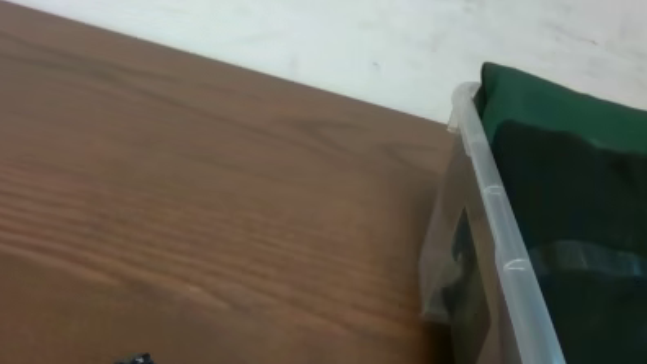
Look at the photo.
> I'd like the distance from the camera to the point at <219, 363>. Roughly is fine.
Approx. 29 cm
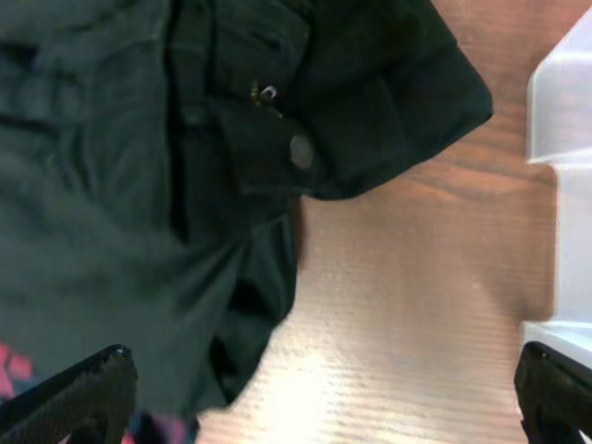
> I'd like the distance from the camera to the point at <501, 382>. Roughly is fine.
Approx. 25 cm
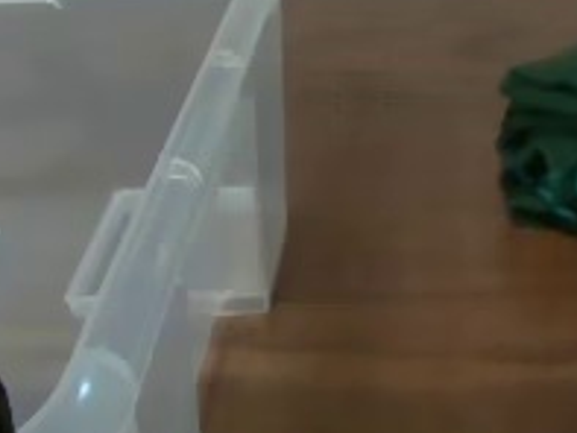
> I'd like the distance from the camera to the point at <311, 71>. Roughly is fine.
Approx. 52 cm
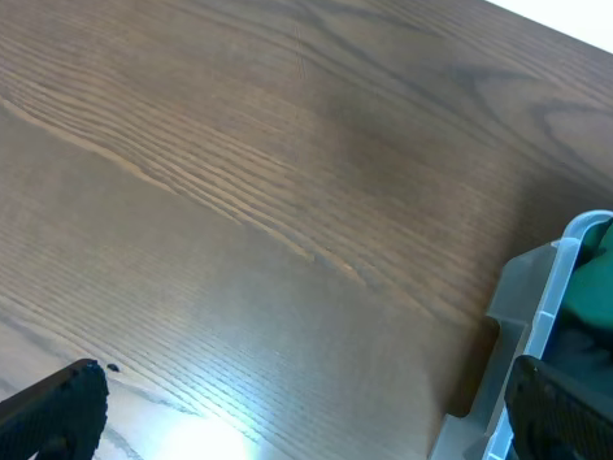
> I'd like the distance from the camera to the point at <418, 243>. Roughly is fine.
Approx. 44 cm
